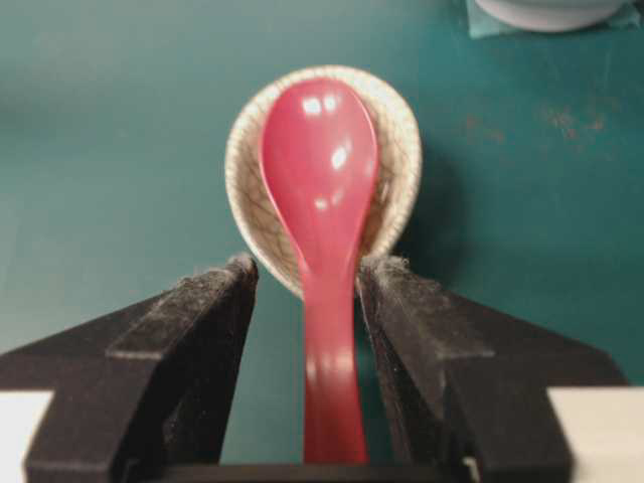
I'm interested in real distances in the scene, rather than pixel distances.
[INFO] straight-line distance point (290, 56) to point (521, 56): 9.6 cm.
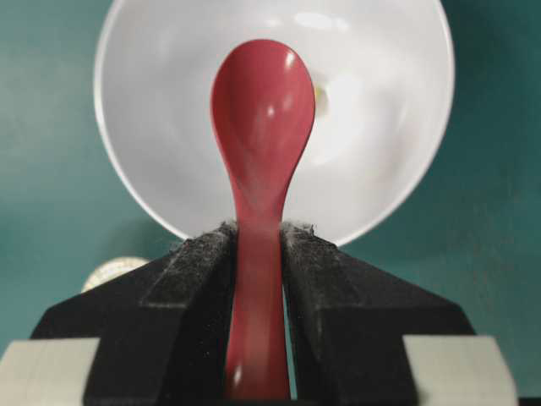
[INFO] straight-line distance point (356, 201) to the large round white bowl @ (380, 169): 1.9 cm.
